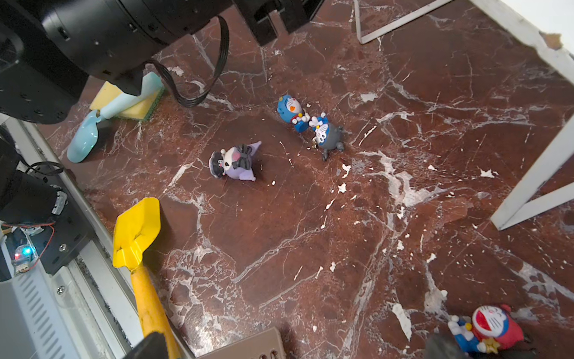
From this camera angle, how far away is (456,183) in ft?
0.953

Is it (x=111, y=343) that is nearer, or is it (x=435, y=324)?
(x=435, y=324)

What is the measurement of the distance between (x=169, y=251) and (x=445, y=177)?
32.0 cm

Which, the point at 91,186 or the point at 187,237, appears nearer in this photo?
the point at 187,237

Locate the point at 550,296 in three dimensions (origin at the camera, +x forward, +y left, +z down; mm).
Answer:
(230, -212, 88)

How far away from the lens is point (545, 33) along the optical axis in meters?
0.150

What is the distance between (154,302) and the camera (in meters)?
0.299

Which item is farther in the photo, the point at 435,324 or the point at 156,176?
the point at 156,176

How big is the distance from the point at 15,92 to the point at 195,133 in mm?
247

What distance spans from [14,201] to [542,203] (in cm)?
58.1

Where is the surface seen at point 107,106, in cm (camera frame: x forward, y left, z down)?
(46.0, 28.2, -10.6)

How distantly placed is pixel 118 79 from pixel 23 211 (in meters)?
0.306

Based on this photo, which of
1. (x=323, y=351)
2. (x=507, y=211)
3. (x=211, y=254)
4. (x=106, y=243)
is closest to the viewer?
(x=507, y=211)

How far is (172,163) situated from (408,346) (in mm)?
351

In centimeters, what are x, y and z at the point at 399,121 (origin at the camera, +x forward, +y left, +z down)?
(34.1, -13.3, -6.3)

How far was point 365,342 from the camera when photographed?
0.252 m

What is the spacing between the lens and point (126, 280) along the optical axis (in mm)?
349

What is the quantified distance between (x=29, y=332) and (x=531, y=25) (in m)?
0.541

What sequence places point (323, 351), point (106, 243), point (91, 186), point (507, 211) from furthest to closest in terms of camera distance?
point (91, 186) > point (106, 243) > point (323, 351) > point (507, 211)

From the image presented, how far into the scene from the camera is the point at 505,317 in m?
0.211

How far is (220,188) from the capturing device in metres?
0.372

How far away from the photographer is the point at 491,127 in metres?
0.306

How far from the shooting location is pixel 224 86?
1.505ft
